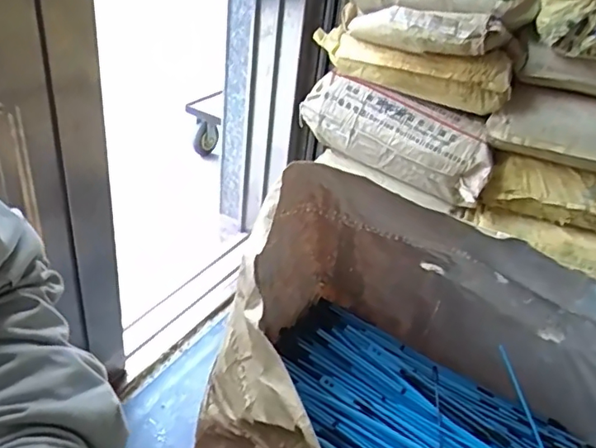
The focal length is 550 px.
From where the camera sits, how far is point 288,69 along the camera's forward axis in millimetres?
1340

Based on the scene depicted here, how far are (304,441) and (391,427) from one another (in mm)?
188

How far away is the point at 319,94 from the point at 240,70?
25.5cm

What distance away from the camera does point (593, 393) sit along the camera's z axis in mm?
548

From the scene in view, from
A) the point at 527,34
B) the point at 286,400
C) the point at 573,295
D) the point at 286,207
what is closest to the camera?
the point at 286,400

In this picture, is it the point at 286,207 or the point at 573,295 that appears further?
the point at 286,207

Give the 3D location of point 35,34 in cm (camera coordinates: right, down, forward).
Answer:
(-35.3, -25.5, 73.9)

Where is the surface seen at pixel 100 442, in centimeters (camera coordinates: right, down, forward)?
(-9.4, 10.4, 26.3)

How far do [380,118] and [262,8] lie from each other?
0.387 m

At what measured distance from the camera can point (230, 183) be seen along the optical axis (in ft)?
5.342

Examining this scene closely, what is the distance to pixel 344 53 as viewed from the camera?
4.169 feet

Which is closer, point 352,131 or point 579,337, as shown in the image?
point 579,337

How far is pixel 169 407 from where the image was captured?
3.833 ft

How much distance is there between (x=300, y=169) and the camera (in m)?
0.558

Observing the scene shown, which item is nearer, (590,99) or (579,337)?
(579,337)

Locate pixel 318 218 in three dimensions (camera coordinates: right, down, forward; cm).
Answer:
(2.2, -0.6, 61.2)

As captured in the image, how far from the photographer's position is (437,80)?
45.75 inches

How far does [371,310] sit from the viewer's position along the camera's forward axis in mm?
669

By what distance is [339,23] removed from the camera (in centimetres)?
121.0

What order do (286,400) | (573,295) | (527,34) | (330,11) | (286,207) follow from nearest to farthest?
(286,400) → (573,295) → (286,207) → (527,34) → (330,11)

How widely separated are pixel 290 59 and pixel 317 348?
3.046 feet

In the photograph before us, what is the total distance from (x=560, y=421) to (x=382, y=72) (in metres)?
0.826

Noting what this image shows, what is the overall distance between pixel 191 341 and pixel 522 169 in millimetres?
847
